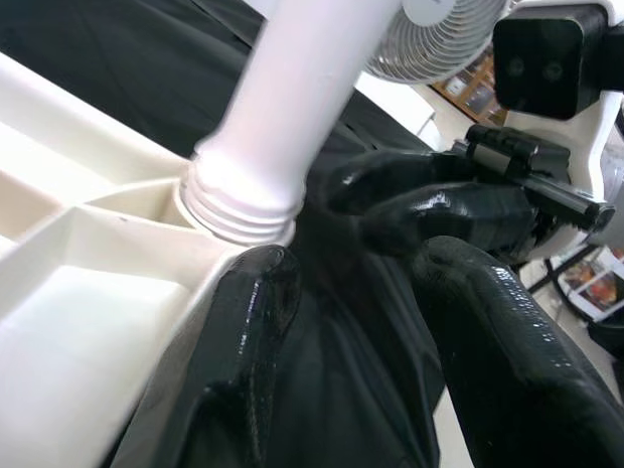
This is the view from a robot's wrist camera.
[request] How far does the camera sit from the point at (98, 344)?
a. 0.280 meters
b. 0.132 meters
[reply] b
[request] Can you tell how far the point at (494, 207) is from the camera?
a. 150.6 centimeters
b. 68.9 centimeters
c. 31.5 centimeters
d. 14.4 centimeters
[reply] d
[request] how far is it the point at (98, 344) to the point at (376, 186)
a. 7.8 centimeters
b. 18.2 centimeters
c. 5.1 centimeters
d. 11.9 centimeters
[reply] d
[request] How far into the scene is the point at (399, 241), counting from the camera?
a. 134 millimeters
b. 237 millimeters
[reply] a
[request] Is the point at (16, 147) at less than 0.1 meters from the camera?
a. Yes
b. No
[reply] b
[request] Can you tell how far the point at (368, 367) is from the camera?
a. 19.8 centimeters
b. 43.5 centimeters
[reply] a
